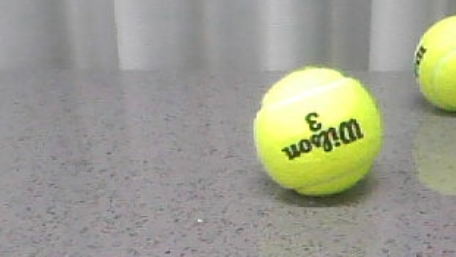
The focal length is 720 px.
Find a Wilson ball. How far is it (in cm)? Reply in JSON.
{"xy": [317, 122], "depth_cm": 35.6}
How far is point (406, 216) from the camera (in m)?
0.37
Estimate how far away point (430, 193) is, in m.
0.39
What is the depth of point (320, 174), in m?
0.36
